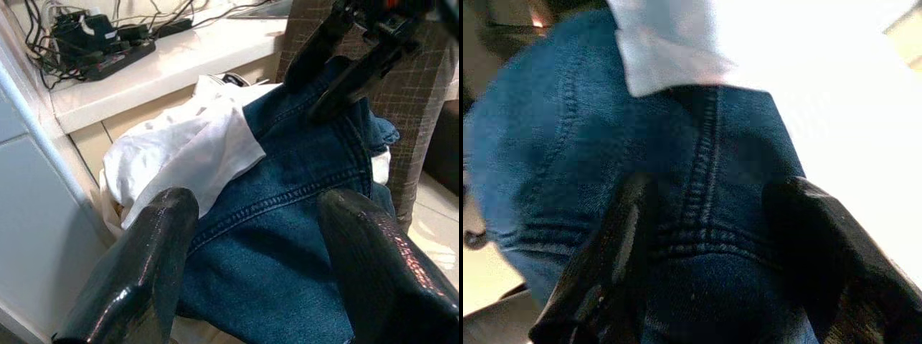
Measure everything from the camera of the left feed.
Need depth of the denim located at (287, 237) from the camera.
21.5 centimetres
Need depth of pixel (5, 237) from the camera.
29.0 centimetres
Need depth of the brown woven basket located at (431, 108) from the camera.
42.9 centimetres
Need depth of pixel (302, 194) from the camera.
22.2 centimetres
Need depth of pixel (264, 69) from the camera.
67.7 centimetres
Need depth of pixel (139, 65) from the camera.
66.1 centimetres
